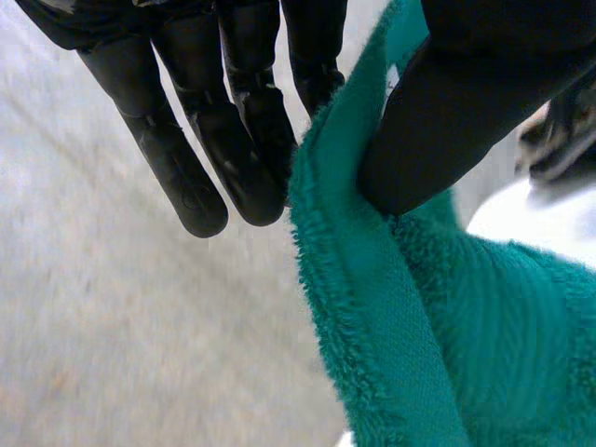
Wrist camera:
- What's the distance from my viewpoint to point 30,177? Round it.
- 24 inches
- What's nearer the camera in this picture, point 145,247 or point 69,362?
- Point 69,362
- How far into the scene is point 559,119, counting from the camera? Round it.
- 22 inches
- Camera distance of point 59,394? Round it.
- 21 inches
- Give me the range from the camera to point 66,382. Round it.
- 21 inches
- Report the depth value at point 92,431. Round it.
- 21 inches
